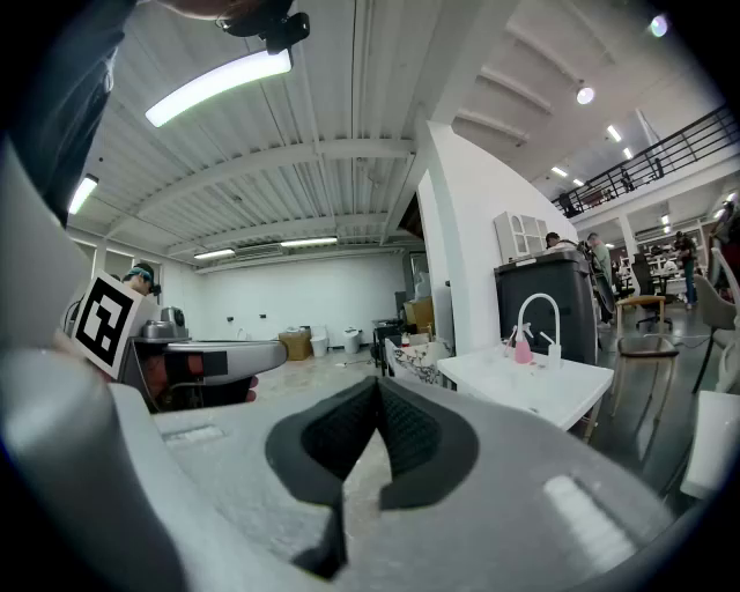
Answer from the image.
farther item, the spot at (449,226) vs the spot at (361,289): The spot at (361,289).
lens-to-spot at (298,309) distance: 4.29m.
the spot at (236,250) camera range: 3.57m.
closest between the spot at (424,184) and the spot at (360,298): The spot at (424,184).
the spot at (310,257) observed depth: 4.22m.
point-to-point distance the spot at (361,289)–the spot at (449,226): 3.48m.
